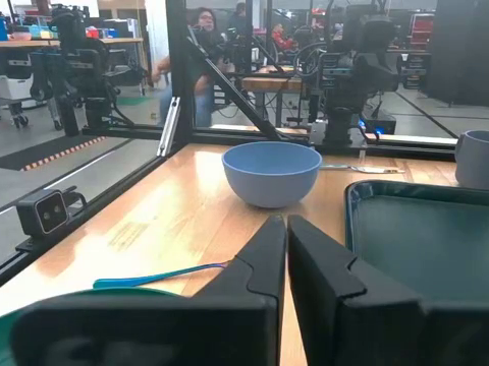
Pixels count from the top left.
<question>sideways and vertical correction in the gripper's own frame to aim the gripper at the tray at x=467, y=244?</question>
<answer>It's 25 cm to the right and 16 cm down in the gripper's frame.</answer>
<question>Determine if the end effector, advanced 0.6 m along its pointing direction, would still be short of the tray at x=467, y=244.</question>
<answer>nope</answer>
